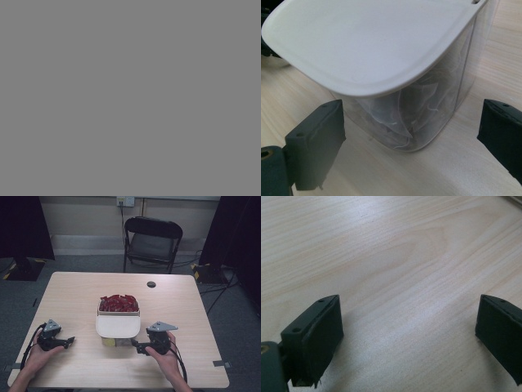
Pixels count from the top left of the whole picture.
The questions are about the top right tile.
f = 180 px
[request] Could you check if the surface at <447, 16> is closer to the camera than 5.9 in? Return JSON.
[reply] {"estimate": true}
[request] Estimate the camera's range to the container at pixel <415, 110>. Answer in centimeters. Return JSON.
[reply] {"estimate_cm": 12.0}
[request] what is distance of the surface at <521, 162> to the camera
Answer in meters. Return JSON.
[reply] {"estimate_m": 0.071}
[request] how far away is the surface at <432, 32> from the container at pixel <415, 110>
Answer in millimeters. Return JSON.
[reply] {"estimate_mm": 51}
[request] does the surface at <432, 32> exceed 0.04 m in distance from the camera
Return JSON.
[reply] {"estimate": true}
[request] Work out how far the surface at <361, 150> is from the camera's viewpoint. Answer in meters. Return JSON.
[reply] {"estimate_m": 0.189}
